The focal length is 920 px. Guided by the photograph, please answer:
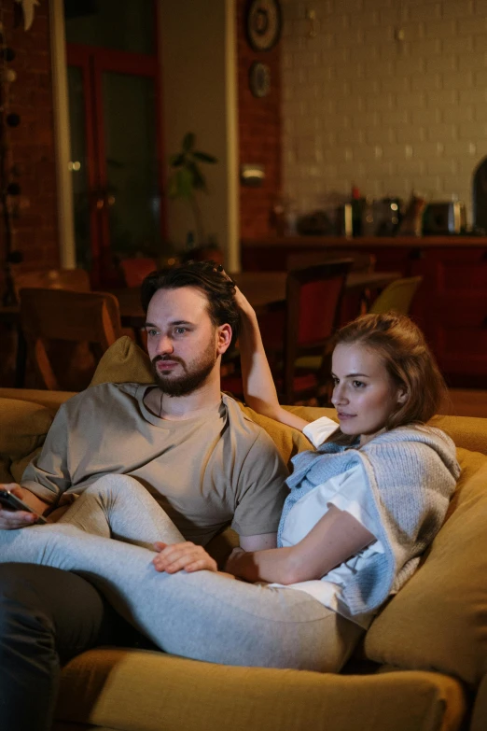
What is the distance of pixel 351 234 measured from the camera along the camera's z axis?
6371 mm

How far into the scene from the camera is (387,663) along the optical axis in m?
1.59

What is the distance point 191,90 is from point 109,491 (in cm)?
475

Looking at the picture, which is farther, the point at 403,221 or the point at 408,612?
the point at 403,221

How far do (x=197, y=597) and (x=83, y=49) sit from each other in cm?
459

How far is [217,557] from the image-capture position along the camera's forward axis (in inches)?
81.4

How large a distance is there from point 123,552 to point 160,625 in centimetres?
15

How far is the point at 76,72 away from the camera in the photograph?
5.47 metres

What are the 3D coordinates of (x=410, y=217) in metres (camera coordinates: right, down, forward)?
(1.10, -0.97, 6.04)

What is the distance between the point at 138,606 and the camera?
165cm

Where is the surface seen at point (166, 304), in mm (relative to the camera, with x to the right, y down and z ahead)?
(-176, -139, 2100)

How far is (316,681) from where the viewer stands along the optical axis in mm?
1444

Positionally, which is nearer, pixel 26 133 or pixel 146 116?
pixel 26 133

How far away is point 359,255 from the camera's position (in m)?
5.15

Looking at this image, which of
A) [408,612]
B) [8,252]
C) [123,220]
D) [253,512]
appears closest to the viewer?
[408,612]

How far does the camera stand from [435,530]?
5.80 ft

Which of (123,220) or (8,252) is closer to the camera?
(8,252)

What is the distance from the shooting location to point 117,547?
1713 mm

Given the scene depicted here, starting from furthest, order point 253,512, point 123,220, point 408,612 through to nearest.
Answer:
1. point 123,220
2. point 253,512
3. point 408,612

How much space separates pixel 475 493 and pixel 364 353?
35 centimetres

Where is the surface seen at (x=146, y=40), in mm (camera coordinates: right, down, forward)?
(-646, -2173, 6148)

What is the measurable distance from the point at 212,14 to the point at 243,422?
184 inches

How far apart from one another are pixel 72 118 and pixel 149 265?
123 cm
